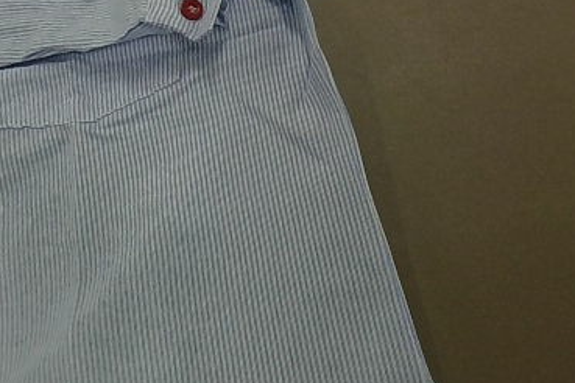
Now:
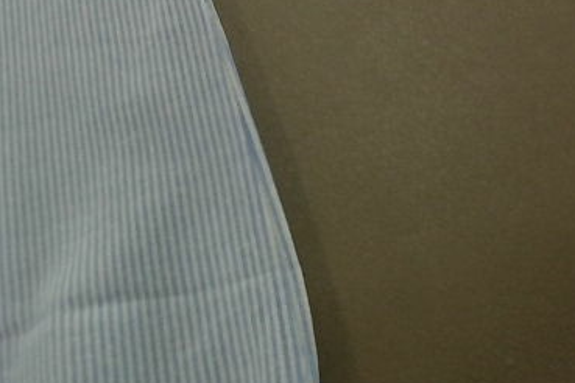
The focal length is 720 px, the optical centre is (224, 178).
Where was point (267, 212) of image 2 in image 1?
out of view
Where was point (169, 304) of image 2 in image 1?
out of view
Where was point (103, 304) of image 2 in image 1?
out of view
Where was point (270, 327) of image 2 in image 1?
out of view
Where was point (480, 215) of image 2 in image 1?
out of view
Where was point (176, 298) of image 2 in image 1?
out of view
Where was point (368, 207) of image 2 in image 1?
out of view
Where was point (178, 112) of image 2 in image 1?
out of view
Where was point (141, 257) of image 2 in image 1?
out of view
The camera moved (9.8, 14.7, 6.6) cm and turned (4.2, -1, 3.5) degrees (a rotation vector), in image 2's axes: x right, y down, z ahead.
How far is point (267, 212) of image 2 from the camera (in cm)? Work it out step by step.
Same point in image 1: out of view, so can't triangulate
Depth: about 19.5 cm
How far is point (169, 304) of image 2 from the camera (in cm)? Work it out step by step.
Same point in image 1: out of view, so can't triangulate
Depth: about 18.9 cm
